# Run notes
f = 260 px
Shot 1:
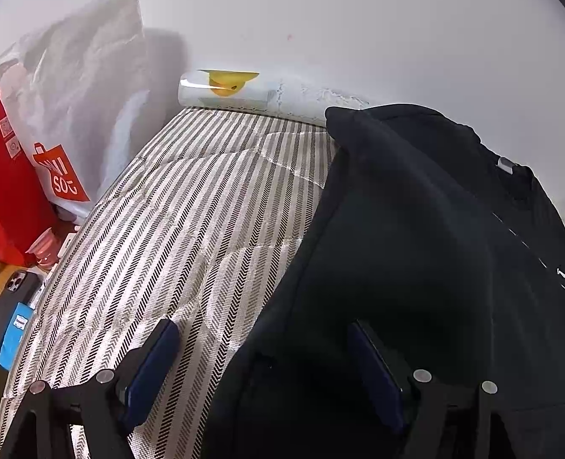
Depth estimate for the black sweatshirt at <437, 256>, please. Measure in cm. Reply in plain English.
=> From where the picture was taken, the black sweatshirt at <437, 256> is about 13.6 cm away.
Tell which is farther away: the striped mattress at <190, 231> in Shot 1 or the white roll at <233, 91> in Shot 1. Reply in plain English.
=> Of the striped mattress at <190, 231> in Shot 1 and the white roll at <233, 91> in Shot 1, the more remote from the camera is the white roll.
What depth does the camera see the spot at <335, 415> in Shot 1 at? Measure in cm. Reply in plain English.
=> In camera coordinates, the spot at <335, 415> in Shot 1 has a depth of 8.8 cm.
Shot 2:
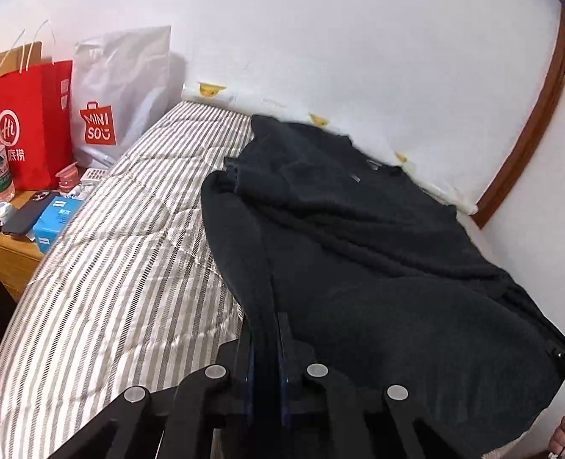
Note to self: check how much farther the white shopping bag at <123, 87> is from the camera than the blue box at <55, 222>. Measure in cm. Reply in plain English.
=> Relative to the blue box at <55, 222>, the white shopping bag at <123, 87> is further back by 8.9 cm.
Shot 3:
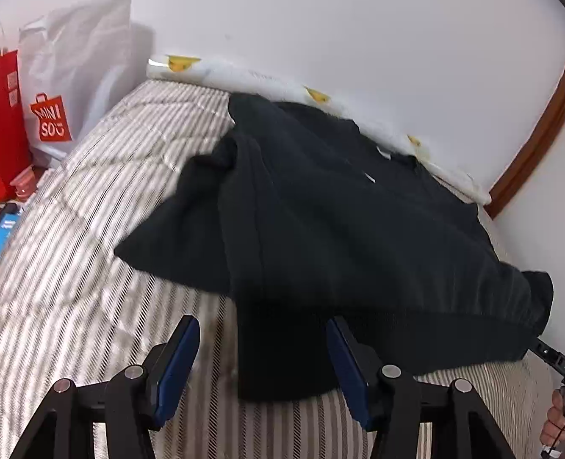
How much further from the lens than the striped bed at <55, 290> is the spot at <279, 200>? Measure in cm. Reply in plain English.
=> Measured from the camera, the spot at <279, 200> sits behind the striped bed at <55, 290> by 6.9 cm.
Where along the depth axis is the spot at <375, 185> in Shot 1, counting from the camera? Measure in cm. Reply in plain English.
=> Relative to the camera, the spot at <375, 185> in Shot 1 sits at a depth of 17.6 cm.
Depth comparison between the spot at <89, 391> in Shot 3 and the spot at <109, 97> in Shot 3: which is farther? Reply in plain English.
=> Checking the spot at <89, 391> in Shot 3 against the spot at <109, 97> in Shot 3, the farther from the camera turns out to be the spot at <109, 97> in Shot 3.
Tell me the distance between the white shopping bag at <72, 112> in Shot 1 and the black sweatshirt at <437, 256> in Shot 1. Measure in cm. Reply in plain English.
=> As the crow flies, the white shopping bag at <72, 112> in Shot 1 to the black sweatshirt at <437, 256> in Shot 1 is 35.4 cm.
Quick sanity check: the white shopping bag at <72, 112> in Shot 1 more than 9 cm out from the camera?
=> Yes.
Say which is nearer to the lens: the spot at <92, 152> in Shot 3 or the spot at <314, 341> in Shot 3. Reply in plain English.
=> Of the spot at <92, 152> in Shot 3 and the spot at <314, 341> in Shot 3, the lower depth value goes to the spot at <314, 341> in Shot 3.
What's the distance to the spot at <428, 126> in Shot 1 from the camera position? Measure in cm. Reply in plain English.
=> From where the picture was taken, the spot at <428, 126> in Shot 1 is about 24.3 cm away.
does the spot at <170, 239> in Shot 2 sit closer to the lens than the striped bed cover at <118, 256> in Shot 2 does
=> No.
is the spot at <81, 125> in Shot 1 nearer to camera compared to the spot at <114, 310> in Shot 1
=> No.
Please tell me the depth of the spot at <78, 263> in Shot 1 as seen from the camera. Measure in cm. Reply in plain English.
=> In camera coordinates, the spot at <78, 263> in Shot 1 has a depth of 12.0 cm.
